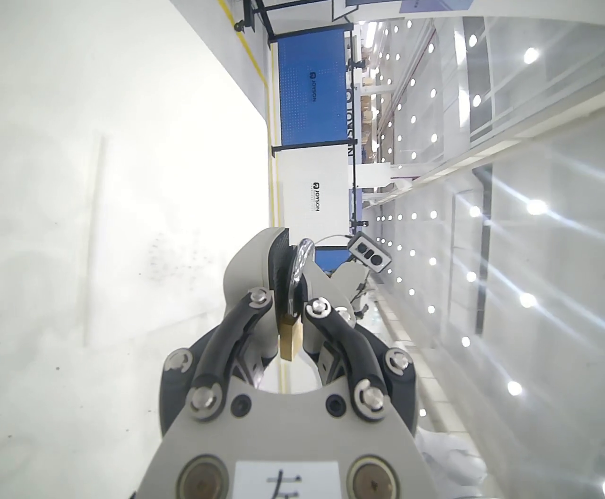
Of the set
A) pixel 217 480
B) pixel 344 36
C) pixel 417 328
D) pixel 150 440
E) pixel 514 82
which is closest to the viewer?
pixel 217 480

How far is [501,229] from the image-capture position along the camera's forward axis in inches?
160.18

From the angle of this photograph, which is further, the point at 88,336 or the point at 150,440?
the point at 150,440

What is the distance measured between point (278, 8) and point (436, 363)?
7.55 metres

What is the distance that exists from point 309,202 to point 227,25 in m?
2.03

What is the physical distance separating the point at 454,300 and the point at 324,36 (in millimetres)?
5705

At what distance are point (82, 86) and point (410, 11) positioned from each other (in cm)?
379.1

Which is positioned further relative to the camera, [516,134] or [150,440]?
[516,134]

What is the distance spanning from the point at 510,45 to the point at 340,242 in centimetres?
462.7

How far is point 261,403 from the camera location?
0.06 metres

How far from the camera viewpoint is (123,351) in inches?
9.10

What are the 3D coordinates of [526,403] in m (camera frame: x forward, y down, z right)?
(3.586, 2.736, 4.128)

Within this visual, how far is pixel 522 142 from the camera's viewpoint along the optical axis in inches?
142.74

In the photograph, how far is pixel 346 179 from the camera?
10.037ft

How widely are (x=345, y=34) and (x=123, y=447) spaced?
4.05 m

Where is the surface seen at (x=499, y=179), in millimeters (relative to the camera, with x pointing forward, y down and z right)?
(4078, -1343, 3900)

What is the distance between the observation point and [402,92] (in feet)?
19.90

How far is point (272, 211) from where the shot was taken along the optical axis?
3.24 meters

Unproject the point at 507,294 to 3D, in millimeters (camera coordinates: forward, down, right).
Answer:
(3986, 821, 3962)

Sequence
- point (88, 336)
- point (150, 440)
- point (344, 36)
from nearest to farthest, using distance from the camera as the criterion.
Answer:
point (88, 336) → point (150, 440) → point (344, 36)

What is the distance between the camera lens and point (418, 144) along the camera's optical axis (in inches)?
225.98

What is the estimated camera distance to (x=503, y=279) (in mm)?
4062
